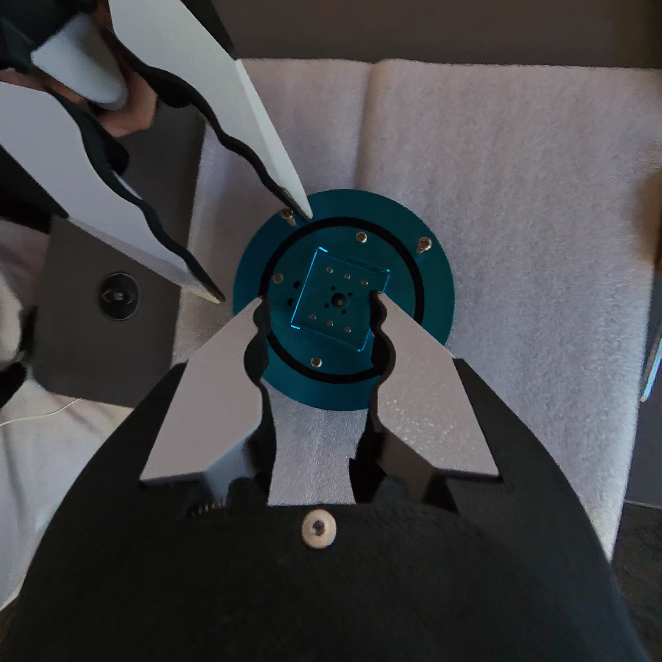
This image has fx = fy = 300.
Roughly how far is the surface at [574, 123] from the surface at [422, 311] in the actual scene? Tell me briefly. Answer: roughly 0.147 metres
Which is farther out, the surface at [422, 311] or the surface at [433, 63]? Answer in a sentence. Answer: I'd go with the surface at [433, 63].
farther from camera: the bracket at [337, 299] than the surface at [412, 421]? Answer: Yes.
From the camera's point of view, which is nearer: the surface at [582, 341] or the surface at [91, 266]? Answer in a sentence. Answer: The surface at [582, 341] is closer to the camera.
From where this photo was taken, how far away is the surface at [553, 71]? Tell me briefly. Answer: 0.175 metres.
Estimate the true distance between the surface at [433, 63] and the bracket at [337, 299]. Answer in a sentence. Answer: I'd say 0.165 metres.
